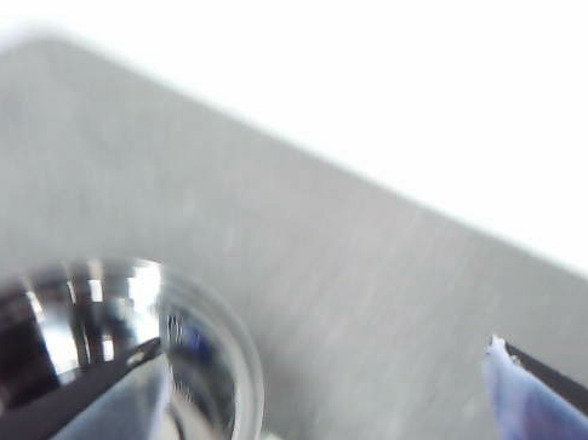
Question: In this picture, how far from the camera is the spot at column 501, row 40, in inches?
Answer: roughly 23.1 inches

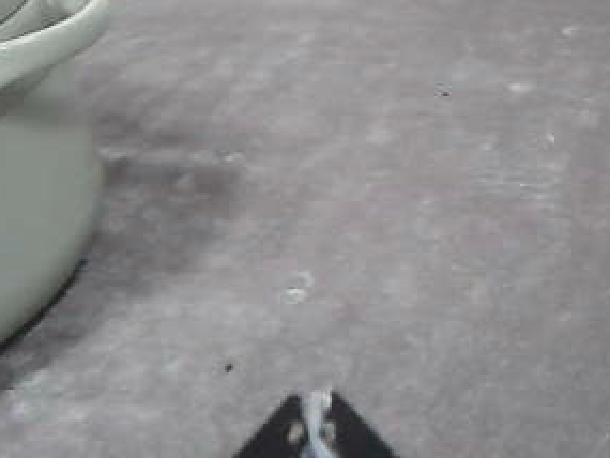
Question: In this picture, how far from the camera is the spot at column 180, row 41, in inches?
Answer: roughly 25.5 inches

